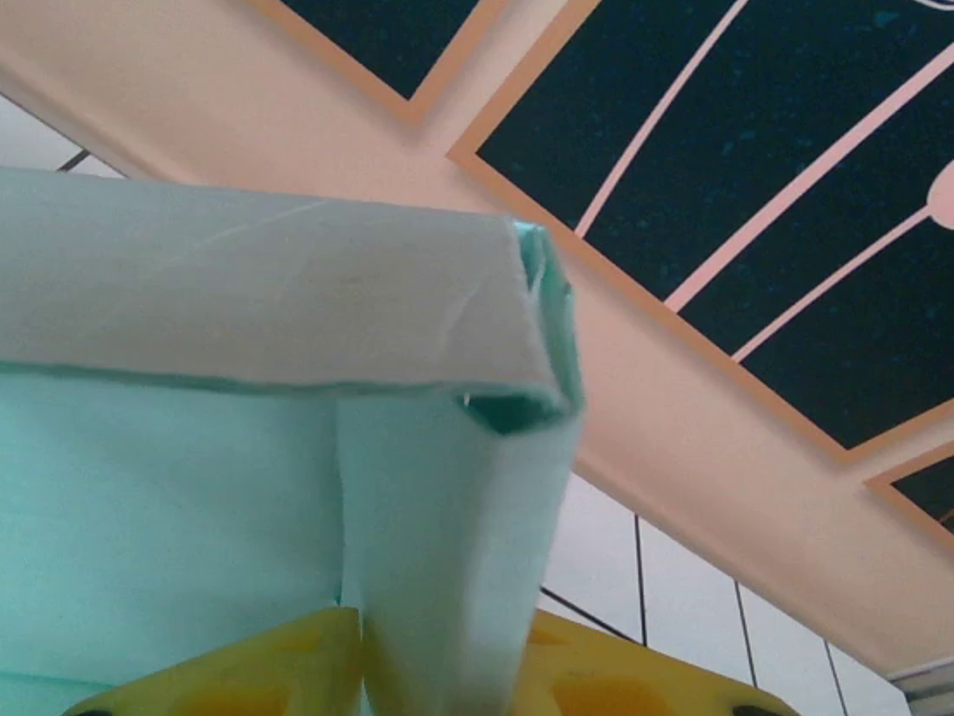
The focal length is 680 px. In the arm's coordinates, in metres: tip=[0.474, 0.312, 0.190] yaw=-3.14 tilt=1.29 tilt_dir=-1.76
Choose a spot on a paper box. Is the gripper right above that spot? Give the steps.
Paper box: at (445, 539)
Going straight down, the gripper lands: below the picture
Offset right in the picture ≈ -0.016 m
Offset up in the picture ≈ -0.005 m (as if seen from straight overhead; perspective puts the point's pixel above the landing spot)
Picture right, in the arm's axes = (cos(yaw), sin(yaw)) = (cos(-3.14), sin(-3.14)) = (-1.000, -0.002)
Picture up, in the arm's axes = (-sin(yaw), cos(yaw)) = (0.002, -1.000)
Move = offset right × picture right + offset up × picture up = -0.016 × (-1.000, -0.002) + (-0.005) × (0.002, -1.000) = (0.016, 0.005) m
Target = tip + move = (0.474, 0.312) + (0.016, 0.005) = (0.490, 0.317) m
Distance to move = √(0.016² + 0.005²) = 0.017 m
Lined up (within 0.02 m)? 0.017 < 0.02, so yes
